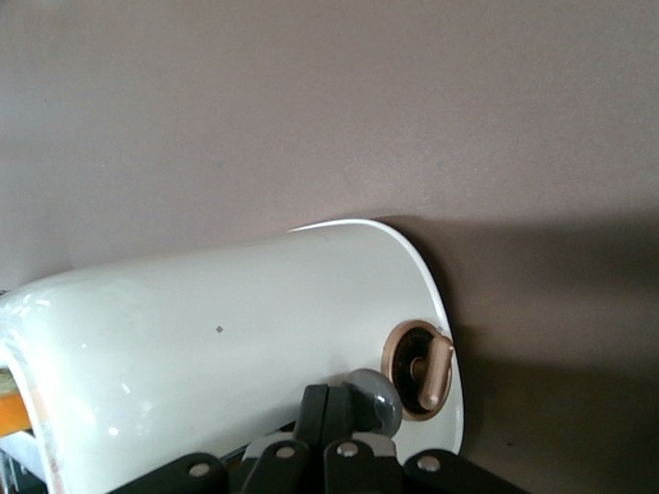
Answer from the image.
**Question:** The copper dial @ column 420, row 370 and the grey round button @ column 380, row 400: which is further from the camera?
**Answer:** copper dial

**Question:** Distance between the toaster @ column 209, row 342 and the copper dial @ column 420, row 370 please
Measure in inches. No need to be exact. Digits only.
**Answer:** 3

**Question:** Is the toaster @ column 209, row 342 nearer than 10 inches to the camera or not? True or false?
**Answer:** true

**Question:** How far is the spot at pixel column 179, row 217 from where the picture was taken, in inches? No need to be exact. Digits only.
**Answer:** 17

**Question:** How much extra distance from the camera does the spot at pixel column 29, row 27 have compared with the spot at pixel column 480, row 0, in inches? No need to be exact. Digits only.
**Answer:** 18

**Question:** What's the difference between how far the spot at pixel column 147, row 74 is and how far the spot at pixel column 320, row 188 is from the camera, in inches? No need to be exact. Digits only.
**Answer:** 6

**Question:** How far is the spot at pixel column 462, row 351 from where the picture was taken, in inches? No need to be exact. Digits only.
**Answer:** 9

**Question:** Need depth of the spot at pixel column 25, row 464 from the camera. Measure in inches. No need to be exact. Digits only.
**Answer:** 9

